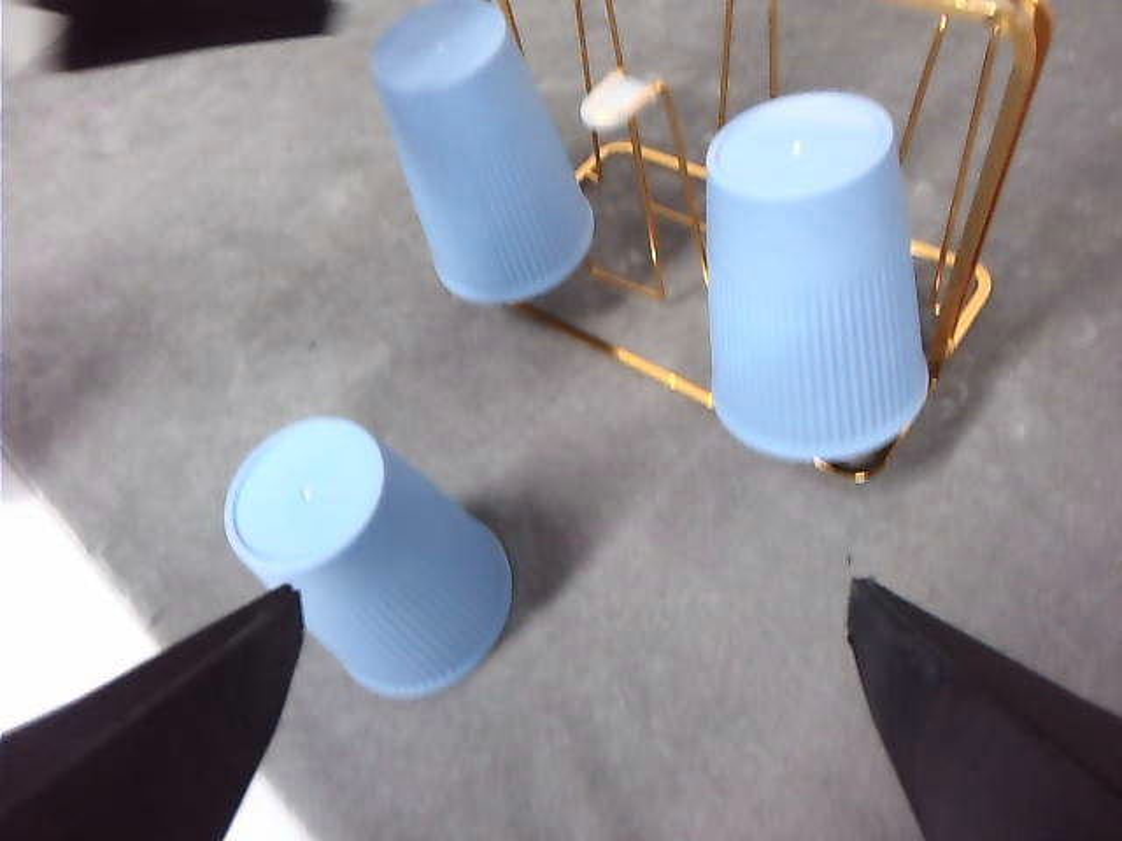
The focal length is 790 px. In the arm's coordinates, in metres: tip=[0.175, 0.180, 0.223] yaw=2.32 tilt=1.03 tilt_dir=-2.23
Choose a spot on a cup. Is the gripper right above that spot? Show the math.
Cup: pixel (819, 367)
Spot straight below the gripper: (719, 829)
Gap right in the image ≈ 0.056 m
Gap up in the image ≈ 0.124 m
Image right, in the arm's axes = (cos(yaw), sin(yaw)) = (cos(2.32), sin(2.32)) = (-0.681, 0.732)
Image up, in the arm's axes = (-sin(yaw), cos(yaw)) = (-0.732, -0.681)
Move = gap right * image right + gap up * image up = 0.056 * (-0.681, 0.732) + 0.124 * (-0.732, -0.681) = (-0.129, -0.043) m
Target = tip + move = (0.175, 0.180) + (-0.129, -0.043) = (0.046, 0.137) m
Distance to move = sqrt((-0.129)^2 + (-0.043)^2) = 0.136 m
Lined up (within 0.02 m)? 0.136 >= 0.02, so no
